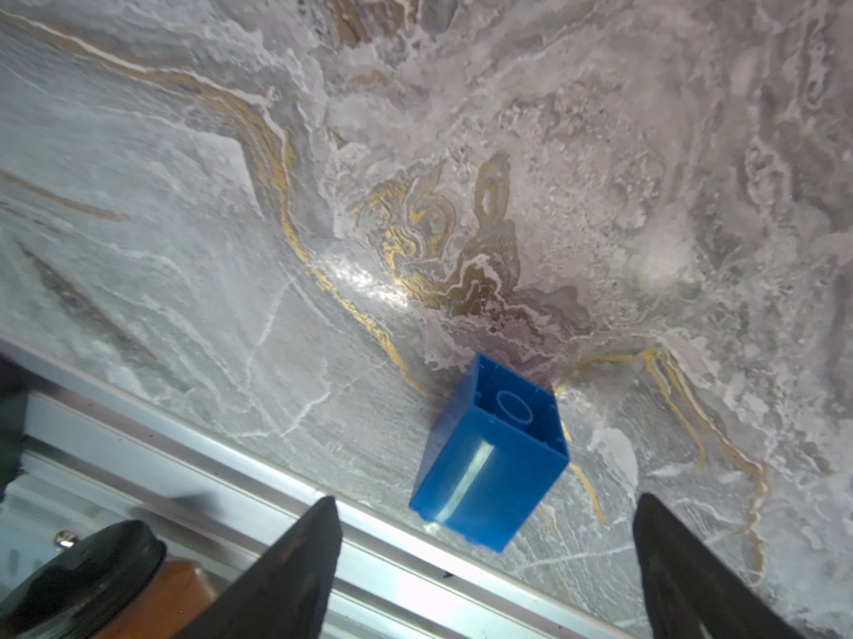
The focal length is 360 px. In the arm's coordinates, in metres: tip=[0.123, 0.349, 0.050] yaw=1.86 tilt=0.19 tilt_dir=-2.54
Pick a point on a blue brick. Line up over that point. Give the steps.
Blue brick: pixel (489, 464)
Going straight down, the gripper lands at: (484, 497)
Gap right in the image ~ 0.001 m
Gap up in the image ~ 0.011 m
Image right, in the arm's axes = (cos(yaw), sin(yaw)) = (cos(1.86), sin(1.86)) = (-0.285, 0.958)
Image up, in the arm's axes = (-sin(yaw), cos(yaw)) = (-0.958, -0.285)
Move = gap right * image right + gap up * image up = 0.001 * (-0.285, 0.958) + 0.011 * (-0.958, -0.285) = (-0.011, -0.002) m
Target = tip + move = (0.123, 0.349) + (-0.011, -0.002) = (0.112, 0.347) m
Length of the move = sqrt((-0.011)**2 + (-0.002)**2) = 0.011 m
Lined up already (within 0.02 m)? 0.011 < 0.02, so yes
